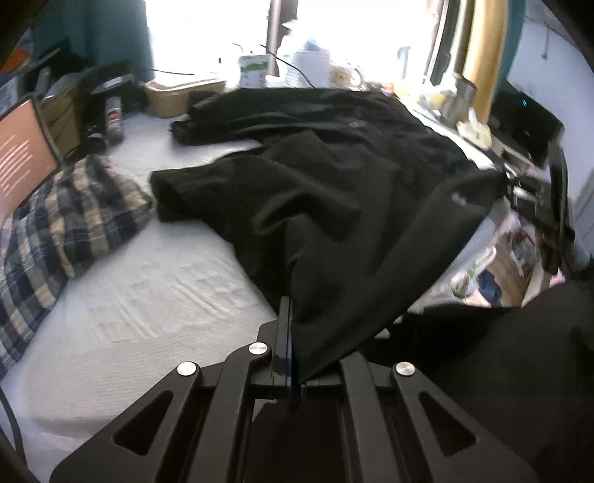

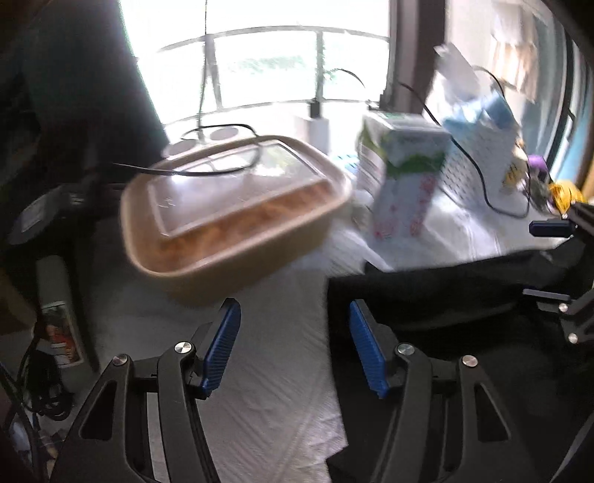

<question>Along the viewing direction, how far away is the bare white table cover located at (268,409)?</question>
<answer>The scene depth at the bare white table cover located at (268,409) is 108 millimetres.</answer>
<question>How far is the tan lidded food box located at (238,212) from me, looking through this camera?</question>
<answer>The camera sees the tan lidded food box located at (238,212) at a depth of 132 millimetres.</answer>
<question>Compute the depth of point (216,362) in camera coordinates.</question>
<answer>Relative to the camera, point (216,362) sits at a depth of 77 millimetres.</answer>
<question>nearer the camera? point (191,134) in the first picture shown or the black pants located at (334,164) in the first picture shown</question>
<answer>Of point (191,134) in the first picture shown and the black pants located at (334,164) in the first picture shown, the camera is closer to the black pants located at (334,164) in the first picture shown.</answer>
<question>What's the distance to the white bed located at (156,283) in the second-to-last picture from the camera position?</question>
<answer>Looking through the camera, the white bed located at (156,283) in the second-to-last picture is about 136 millimetres away.</answer>
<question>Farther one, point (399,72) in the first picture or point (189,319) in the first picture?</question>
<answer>Between point (399,72) in the first picture and point (189,319) in the first picture, the object deeper in the scene is point (399,72) in the first picture.</answer>
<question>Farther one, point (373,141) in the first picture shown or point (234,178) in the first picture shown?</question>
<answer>Of point (373,141) in the first picture shown and point (234,178) in the first picture shown, the one sitting further away is point (373,141) in the first picture shown.</answer>
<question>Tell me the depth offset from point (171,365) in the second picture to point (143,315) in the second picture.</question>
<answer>Taking point (171,365) in the second picture as the reference, point (143,315) in the second picture is farther away by 80 millimetres.</answer>
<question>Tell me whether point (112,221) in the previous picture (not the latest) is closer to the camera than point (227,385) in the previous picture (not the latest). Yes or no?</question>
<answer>No</answer>
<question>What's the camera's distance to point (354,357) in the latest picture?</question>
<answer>By my estimate, point (354,357) in the latest picture is 127 millimetres from the camera.</answer>
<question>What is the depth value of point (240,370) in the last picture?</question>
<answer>Point (240,370) in the last picture has a depth from the camera of 124 millimetres.</answer>
